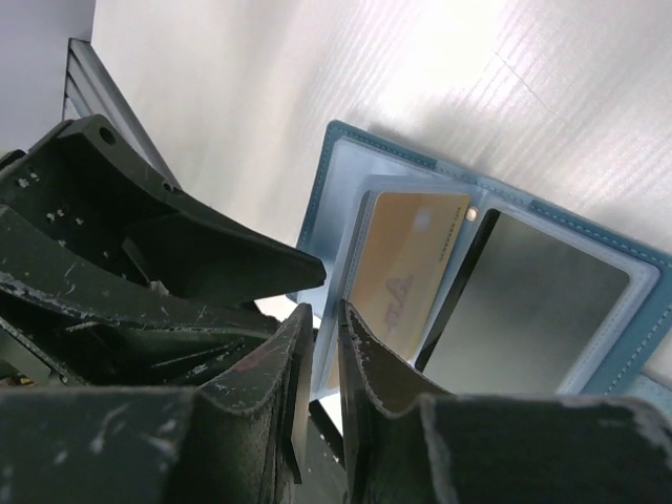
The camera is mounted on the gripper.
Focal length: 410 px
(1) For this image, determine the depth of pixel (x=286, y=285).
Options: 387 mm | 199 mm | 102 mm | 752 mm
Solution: 199 mm
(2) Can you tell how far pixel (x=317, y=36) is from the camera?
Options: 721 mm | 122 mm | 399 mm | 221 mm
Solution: 221 mm
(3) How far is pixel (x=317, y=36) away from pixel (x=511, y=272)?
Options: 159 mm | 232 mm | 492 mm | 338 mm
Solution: 159 mm
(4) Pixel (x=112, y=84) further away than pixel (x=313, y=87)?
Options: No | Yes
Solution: Yes
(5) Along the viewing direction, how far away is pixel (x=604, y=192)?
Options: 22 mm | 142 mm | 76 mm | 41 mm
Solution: 142 mm
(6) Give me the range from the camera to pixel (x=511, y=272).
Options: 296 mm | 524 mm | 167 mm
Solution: 167 mm
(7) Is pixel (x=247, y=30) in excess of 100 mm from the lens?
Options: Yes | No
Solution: Yes
